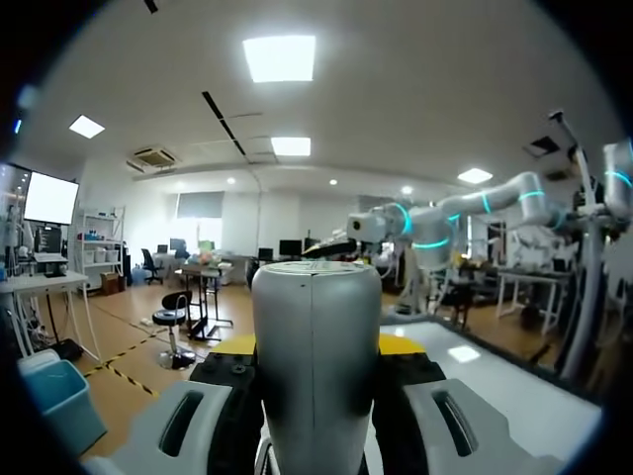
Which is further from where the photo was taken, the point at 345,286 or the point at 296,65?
the point at 296,65

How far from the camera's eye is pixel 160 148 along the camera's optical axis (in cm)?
248.9

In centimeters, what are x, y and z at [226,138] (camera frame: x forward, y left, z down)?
(264.1, 142.5, -161.2)

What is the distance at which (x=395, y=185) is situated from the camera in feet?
14.606

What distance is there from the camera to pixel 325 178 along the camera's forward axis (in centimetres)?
429.7

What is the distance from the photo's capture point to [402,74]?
4.518 feet

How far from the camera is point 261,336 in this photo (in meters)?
0.075

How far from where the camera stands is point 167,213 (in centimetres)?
436.6

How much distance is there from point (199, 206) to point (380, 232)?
5085 millimetres

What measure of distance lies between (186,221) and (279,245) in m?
2.495

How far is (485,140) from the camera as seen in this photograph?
2.066 metres

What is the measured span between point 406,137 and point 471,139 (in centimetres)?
103.0

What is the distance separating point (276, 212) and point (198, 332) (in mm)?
3310

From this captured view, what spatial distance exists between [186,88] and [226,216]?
133.78 inches

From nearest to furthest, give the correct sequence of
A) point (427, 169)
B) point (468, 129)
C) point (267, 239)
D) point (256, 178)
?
point (468, 129), point (427, 169), point (256, 178), point (267, 239)

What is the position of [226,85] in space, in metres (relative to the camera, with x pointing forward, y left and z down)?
(1.514, 0.975, -1.628)

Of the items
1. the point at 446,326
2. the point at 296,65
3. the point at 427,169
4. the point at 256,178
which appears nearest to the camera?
the point at 446,326

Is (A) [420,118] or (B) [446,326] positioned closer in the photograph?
(B) [446,326]

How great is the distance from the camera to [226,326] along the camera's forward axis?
2310 mm

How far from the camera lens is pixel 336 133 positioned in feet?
8.737

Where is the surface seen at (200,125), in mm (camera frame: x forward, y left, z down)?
(2146, 1637, -1618)

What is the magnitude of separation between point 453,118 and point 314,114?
5.760 ft

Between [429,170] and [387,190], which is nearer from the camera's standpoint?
[429,170]
